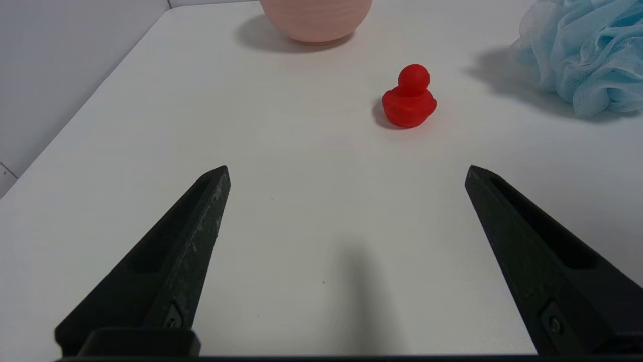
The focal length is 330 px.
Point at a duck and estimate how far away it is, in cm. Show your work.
Location: (409, 98)
Endpoints: (392, 124), (429, 75)
Size in pixels = sqrt((429 - 392)^2 + (124 - 75)^2) = 61 px
True size: about 4.7 cm
Distance = focal length * true size / size in pixels = 330 * 4.7 / 61 = 25.4 cm
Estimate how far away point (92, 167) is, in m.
0.260
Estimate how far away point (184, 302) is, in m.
0.080
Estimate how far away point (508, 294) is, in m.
0.167
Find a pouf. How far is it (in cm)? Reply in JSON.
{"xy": [582, 50], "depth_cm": 25.0}
